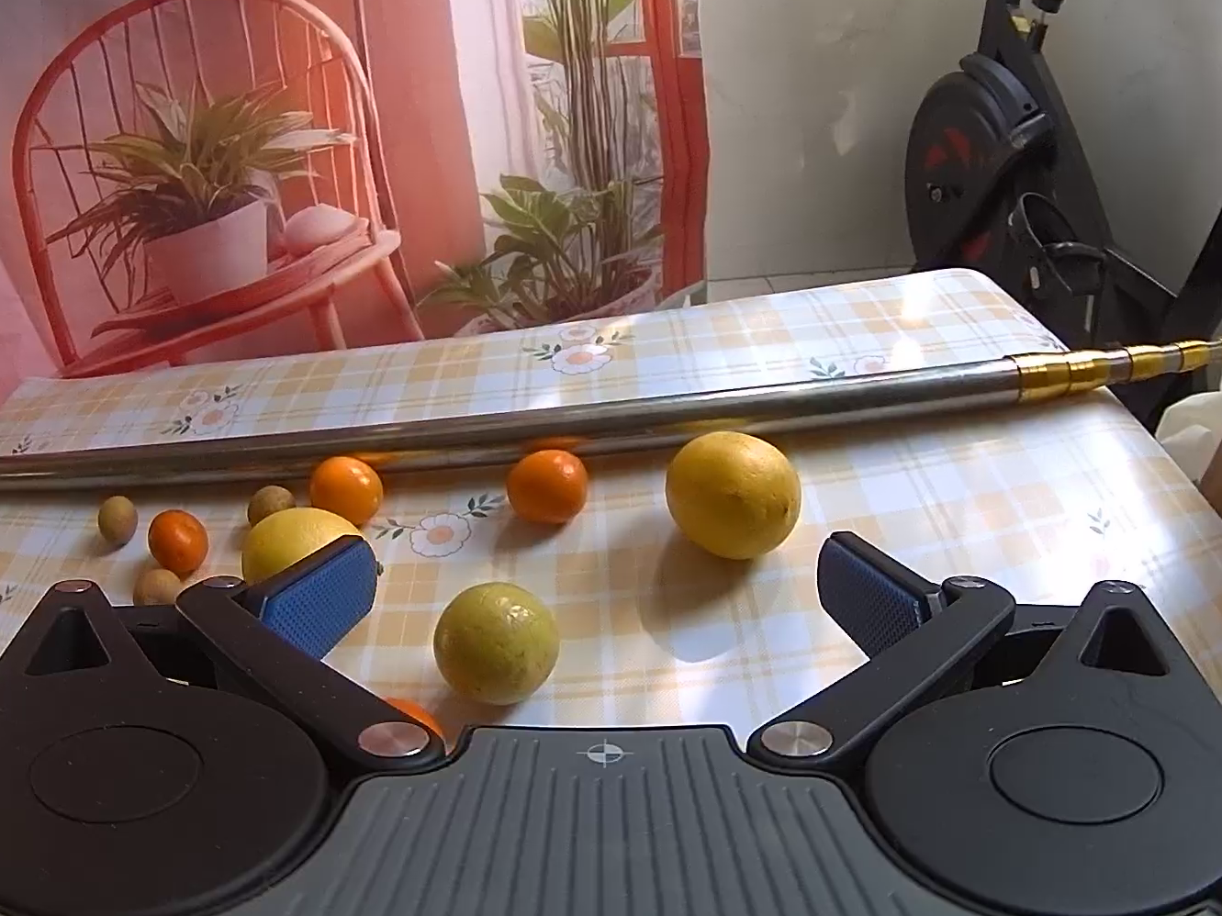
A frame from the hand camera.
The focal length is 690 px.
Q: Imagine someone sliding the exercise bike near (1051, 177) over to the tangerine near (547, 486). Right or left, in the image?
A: Left
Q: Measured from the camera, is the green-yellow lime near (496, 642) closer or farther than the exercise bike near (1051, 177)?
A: Closer
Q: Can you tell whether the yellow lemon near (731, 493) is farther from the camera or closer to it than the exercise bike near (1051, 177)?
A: Closer
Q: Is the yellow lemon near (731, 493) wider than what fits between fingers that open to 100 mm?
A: No
